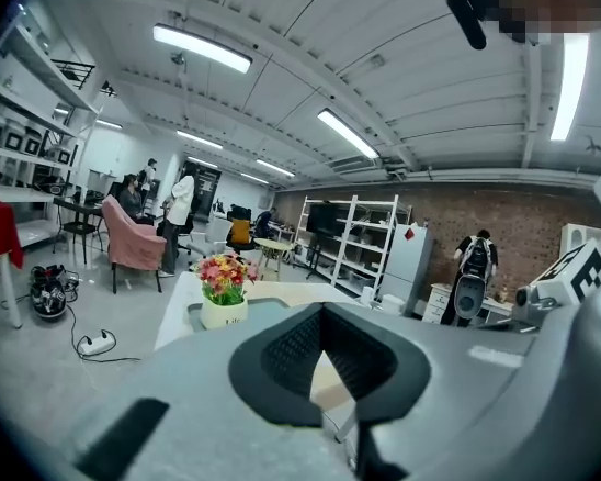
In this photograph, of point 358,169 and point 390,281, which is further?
point 358,169

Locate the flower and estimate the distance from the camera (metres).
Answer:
(224, 289), 0.387 metres

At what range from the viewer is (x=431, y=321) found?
1.856 m

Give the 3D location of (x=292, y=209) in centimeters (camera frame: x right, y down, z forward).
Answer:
(-30.6, -112.7, 593.4)

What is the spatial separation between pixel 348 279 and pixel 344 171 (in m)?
2.489

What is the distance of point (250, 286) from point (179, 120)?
16.993 ft

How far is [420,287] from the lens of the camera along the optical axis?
7.944ft

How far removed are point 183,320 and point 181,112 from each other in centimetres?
481.3

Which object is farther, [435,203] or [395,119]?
[435,203]

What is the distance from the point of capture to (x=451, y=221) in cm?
218.5

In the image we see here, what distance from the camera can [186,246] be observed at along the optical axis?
245.0 cm

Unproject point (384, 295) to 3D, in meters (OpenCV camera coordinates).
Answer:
(1.245, 0.864, 2.284)

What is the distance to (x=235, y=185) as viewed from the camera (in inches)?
215.69

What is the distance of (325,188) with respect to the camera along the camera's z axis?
5326 millimetres

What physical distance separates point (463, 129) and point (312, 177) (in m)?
4.626

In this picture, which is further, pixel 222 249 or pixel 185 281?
pixel 222 249

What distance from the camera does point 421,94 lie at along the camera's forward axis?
46.57 inches

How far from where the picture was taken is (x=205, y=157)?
16.536 feet
